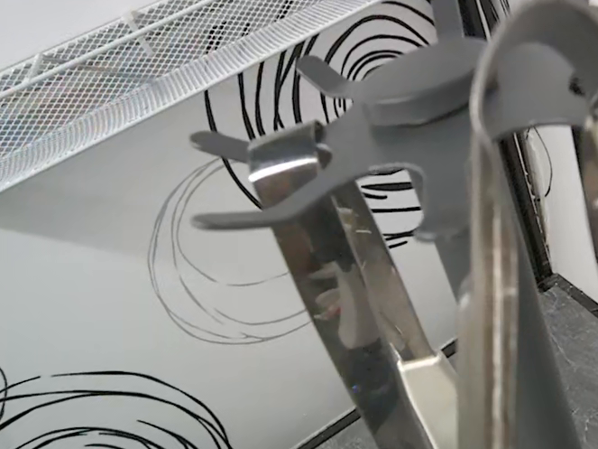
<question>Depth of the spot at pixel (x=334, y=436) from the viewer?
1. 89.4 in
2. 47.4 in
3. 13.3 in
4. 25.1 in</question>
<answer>4</answer>
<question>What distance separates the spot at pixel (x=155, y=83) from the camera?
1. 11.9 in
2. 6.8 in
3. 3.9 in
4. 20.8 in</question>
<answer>4</answer>
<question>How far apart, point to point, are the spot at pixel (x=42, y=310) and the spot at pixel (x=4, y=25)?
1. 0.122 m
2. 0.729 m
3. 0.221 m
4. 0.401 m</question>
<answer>3</answer>
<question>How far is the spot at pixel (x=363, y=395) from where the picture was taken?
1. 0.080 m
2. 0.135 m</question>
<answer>2</answer>
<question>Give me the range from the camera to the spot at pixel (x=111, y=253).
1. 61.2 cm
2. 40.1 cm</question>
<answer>1</answer>
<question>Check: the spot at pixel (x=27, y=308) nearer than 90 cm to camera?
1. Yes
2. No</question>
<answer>1</answer>
